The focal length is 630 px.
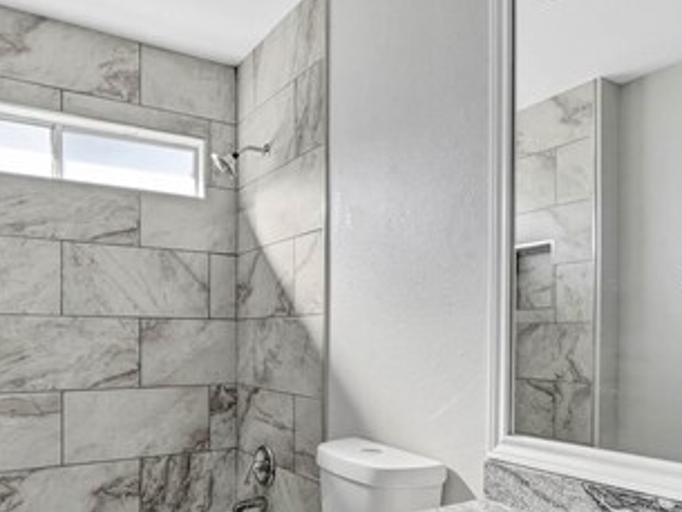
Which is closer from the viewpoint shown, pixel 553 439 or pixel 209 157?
pixel 553 439

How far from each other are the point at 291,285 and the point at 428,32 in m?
1.12

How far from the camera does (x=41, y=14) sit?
2.84 meters

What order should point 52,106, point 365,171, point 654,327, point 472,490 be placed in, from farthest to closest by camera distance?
point 52,106 → point 365,171 → point 472,490 → point 654,327

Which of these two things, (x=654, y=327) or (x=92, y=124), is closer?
(x=654, y=327)

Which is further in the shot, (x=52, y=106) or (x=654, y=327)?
(x=52, y=106)

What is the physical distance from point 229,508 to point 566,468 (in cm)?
210

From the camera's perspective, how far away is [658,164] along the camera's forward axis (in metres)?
1.25

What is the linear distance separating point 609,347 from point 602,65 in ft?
1.95

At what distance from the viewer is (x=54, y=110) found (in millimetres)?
2822

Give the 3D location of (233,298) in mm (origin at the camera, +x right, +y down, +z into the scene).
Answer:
(-526, 228, 3130)

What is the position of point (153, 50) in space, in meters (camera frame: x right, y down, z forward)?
(-0.85, -0.91, 3.09)

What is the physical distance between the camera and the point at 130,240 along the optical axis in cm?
290

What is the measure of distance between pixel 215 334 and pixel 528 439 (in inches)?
76.1

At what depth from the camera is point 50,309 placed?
8.80ft

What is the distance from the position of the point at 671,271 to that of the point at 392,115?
108 cm

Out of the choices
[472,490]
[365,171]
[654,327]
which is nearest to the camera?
[654,327]

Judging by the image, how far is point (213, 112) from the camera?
3.21 metres

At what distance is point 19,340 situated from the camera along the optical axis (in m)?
2.62

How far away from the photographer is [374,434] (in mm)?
1996

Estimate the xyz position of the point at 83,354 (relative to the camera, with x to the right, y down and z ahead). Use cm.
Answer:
(-111, 44, 273)

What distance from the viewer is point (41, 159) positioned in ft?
9.28

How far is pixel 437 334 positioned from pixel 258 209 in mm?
1434
